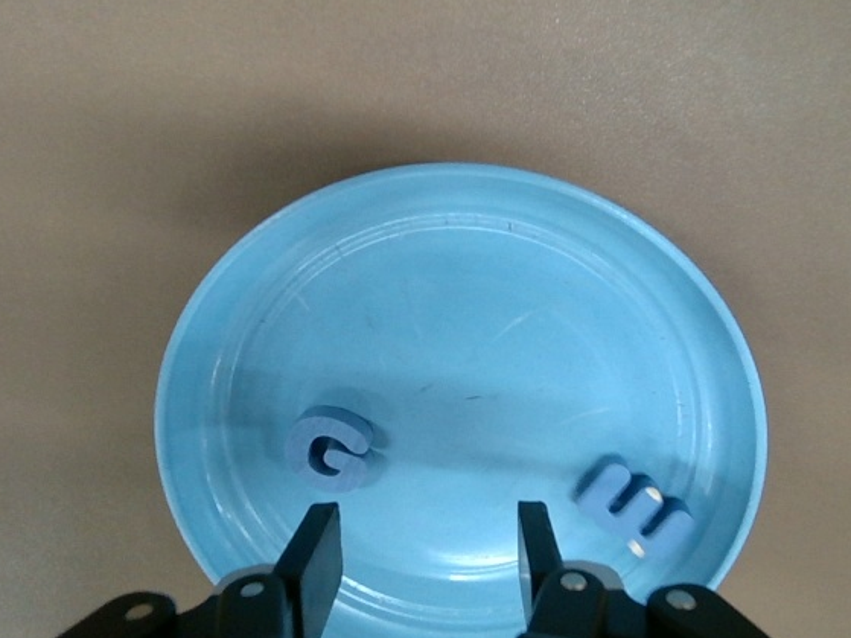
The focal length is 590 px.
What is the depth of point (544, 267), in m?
0.187
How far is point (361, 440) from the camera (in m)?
0.205
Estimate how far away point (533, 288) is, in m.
0.190
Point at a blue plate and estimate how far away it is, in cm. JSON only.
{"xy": [518, 335], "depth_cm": 19.6}
